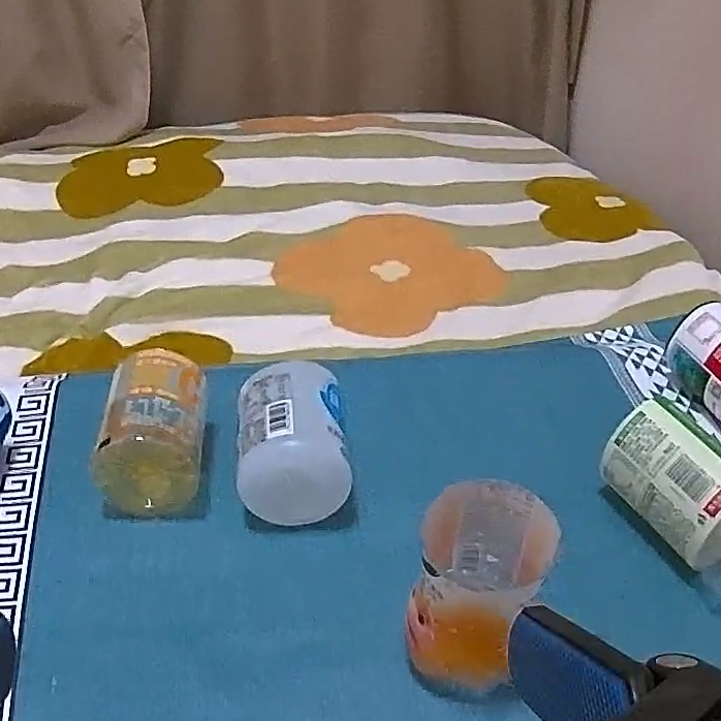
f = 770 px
Question: To reach the green-label bottle at (x=685, y=490), which way would the white bottle at (x=293, y=442) need to slide across the image, right or left?
(1) right
(2) left
Answer: (1) right

Question: To reach the orange-label bottle at (x=151, y=434), which way would the white bottle at (x=293, y=442) need to slide across the image, right or left?
(1) right
(2) left
Answer: (2) left

Question: Is the orange-label bottle at (x=151, y=434) more than 30 mm in width?
(1) Yes
(2) No
Answer: (1) Yes

